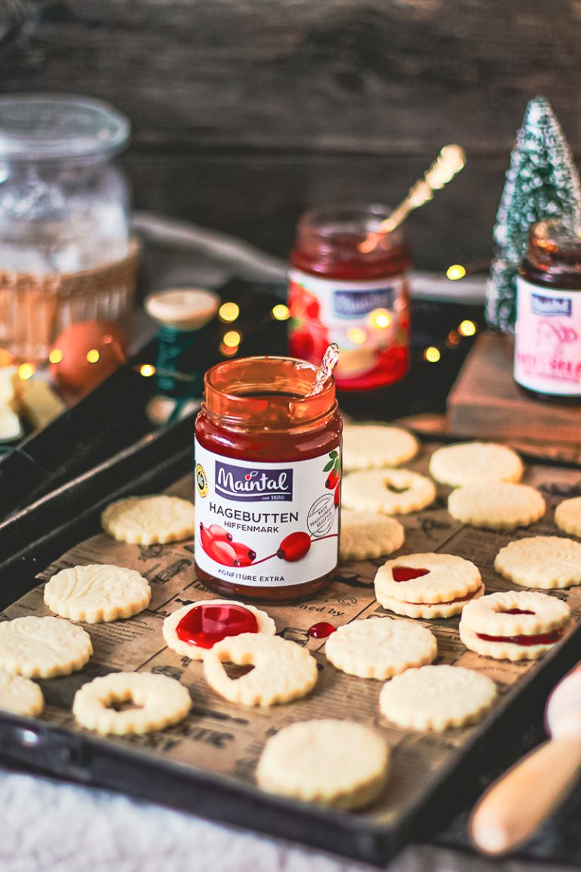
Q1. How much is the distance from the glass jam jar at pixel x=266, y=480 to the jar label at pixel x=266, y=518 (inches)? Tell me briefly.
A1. Approximately 0.7 inches.

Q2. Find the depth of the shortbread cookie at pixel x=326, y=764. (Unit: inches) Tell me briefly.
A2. Roughly 27.3 inches from the viewpoint.

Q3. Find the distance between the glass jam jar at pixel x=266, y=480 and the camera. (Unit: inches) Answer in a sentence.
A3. The camera is 31.2 inches from the glass jam jar at pixel x=266, y=480.

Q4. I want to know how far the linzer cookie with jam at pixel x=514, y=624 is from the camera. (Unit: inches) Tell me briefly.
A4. Roughly 30.8 inches.

